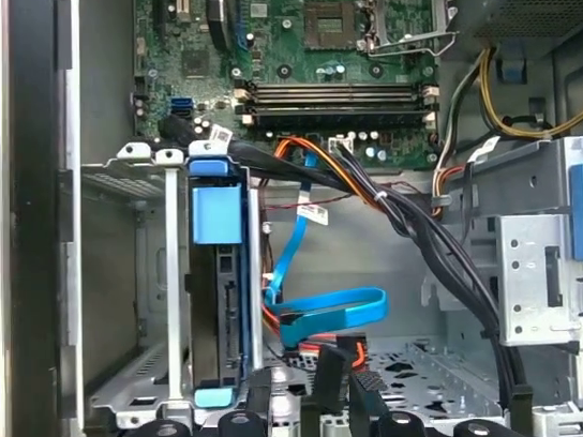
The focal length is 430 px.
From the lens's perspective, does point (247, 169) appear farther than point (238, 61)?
No

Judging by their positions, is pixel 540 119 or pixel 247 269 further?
pixel 540 119

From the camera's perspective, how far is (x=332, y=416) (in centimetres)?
18.9

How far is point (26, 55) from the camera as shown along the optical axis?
0.18 m

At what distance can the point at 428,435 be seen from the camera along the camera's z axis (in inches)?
4.33

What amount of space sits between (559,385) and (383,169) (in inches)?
7.75

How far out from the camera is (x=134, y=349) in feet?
1.03

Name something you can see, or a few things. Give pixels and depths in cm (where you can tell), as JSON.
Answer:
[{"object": "blue flat cable", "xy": [320, 312]}, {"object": "disk", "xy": [219, 296], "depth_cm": 19.9}]

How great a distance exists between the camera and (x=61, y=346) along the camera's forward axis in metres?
0.18

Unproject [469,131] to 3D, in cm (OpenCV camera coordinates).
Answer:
(14.9, -7.3, 35.8)

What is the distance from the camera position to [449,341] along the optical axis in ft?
1.11

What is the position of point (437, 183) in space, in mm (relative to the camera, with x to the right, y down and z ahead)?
(112, -27, 326)

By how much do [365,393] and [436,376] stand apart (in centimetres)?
17.0

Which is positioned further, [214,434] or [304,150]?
[304,150]

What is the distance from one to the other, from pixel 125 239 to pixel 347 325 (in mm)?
191

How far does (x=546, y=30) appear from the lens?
1.045ft

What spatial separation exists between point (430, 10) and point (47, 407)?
376 millimetres

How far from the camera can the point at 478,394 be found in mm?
226
